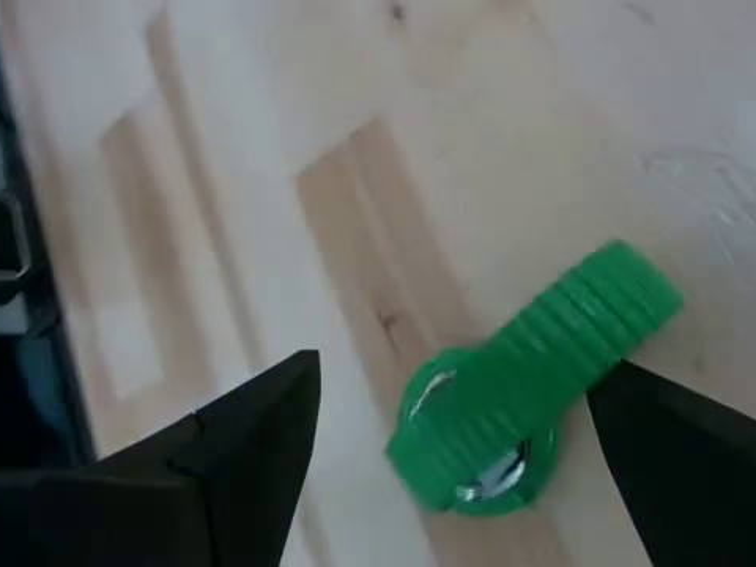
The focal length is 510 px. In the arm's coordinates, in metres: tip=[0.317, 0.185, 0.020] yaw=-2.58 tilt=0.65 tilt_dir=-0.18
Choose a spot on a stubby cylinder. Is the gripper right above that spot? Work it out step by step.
Stubby cylinder: at (533, 392)
Where the gripper would land: (456, 373)
Offset right in the image ~ 0.018 m
Offset up in the image ~ -0.002 m
Image right, in the arm's axes = (cos(yaw), sin(yaw)) = (cos(-2.58), sin(-2.58)) = (-0.846, -0.533)
Image up, in the arm's axes = (-sin(yaw), cos(yaw)) = (0.533, -0.846)
Move = offset right * image right + offset up * image up = 0.018 * (-0.846, -0.533) + (-0.002) * (0.533, -0.846) = (-0.016, -0.008) m
Target = tip + move = (0.317, 0.185) + (-0.016, -0.008) = (0.301, 0.177) m
Distance to move = sqrt((-0.016)**2 + (-0.008)**2) = 0.018 m
Lined up (within 0.02 m)? 0.018 < 0.02, so yes
